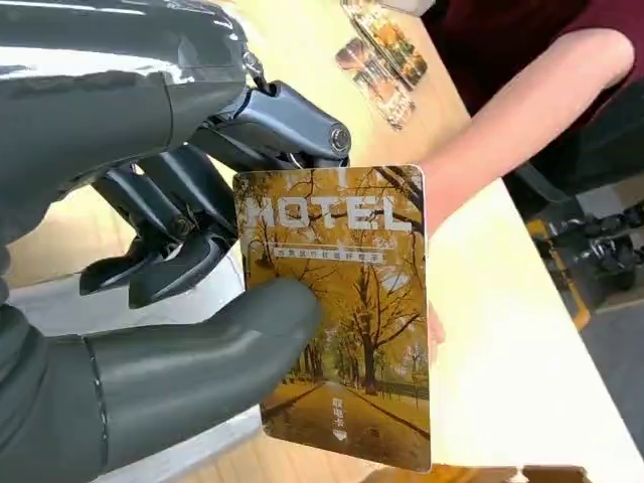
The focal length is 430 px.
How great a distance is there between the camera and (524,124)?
335 mm

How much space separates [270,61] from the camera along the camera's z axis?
0.995ft

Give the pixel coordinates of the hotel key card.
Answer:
(339, 311)

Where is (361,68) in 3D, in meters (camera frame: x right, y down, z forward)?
(0.033, -0.146, 0.366)

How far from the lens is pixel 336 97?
1.103 ft

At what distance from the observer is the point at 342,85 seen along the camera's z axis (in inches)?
13.59

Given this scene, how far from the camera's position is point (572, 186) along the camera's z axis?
0.738 metres

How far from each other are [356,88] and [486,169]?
12.2cm

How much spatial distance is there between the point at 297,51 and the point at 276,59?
27mm

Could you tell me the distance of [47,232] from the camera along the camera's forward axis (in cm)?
17.8

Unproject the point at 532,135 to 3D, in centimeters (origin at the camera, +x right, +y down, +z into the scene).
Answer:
(16.4, -8.3, 33.9)

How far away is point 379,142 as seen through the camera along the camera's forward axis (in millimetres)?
348

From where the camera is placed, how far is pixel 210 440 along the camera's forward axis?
0.159 metres
